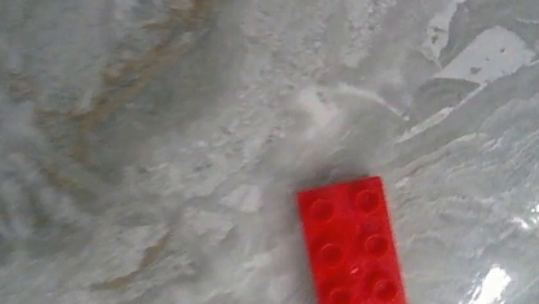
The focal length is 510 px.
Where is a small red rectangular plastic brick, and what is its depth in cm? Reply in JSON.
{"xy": [353, 269], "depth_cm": 18.2}
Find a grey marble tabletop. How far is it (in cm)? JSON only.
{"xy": [82, 104], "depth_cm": 20.6}
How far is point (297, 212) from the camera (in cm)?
20.3
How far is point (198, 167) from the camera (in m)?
0.205
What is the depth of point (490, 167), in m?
0.199
